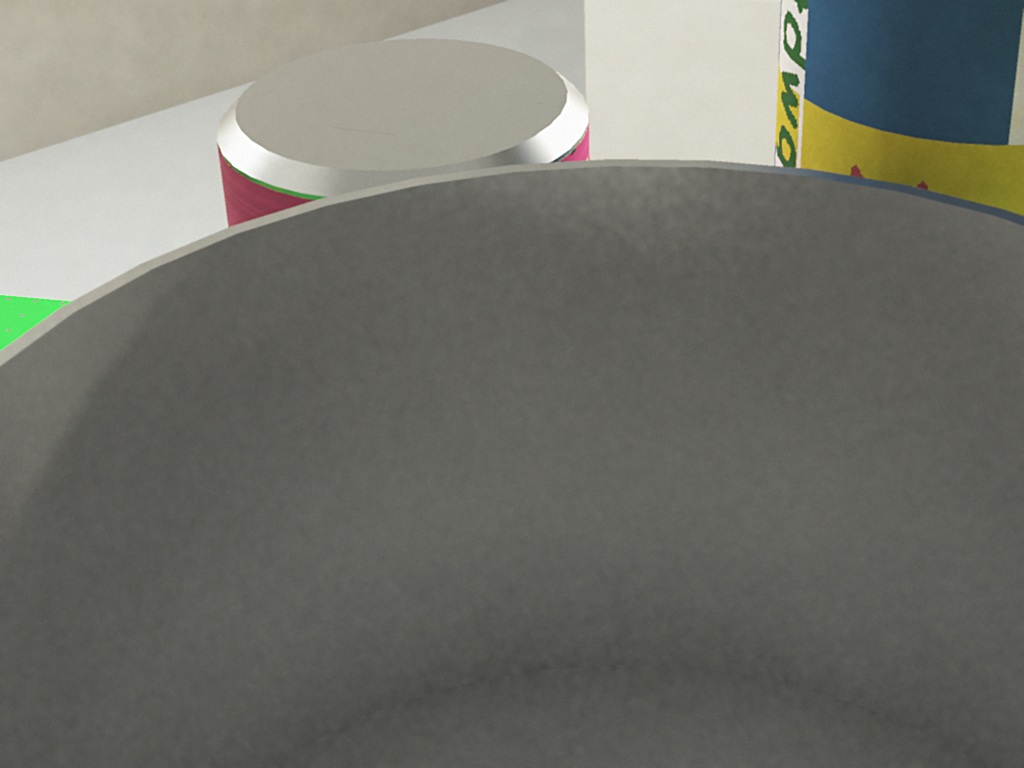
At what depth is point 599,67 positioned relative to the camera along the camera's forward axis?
2.594m

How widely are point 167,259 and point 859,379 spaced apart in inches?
4.88

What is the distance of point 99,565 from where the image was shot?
303 mm

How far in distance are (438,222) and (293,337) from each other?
0.106 feet

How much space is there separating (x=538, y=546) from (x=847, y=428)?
66mm

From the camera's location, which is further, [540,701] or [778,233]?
[540,701]

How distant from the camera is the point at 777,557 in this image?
358 millimetres

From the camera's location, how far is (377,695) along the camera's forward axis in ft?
1.206

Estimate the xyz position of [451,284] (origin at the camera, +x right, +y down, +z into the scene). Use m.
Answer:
(-0.011, -0.018, 0.331)

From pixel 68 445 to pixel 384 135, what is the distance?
9.5 cm

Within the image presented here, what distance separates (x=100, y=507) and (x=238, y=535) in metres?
0.035

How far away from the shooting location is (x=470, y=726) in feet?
1.197

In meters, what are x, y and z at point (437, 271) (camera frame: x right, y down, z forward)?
(-0.013, -0.020, 0.329)

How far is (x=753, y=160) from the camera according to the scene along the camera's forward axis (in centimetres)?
261.3

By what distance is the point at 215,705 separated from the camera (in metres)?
0.340

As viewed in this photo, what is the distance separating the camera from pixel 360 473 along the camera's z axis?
13.47 inches

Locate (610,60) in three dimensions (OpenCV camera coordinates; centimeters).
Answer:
(13.8, -45.4, 258.5)

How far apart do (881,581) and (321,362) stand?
0.373 feet

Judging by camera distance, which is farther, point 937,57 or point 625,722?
point 625,722

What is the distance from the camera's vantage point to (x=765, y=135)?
8.493 ft
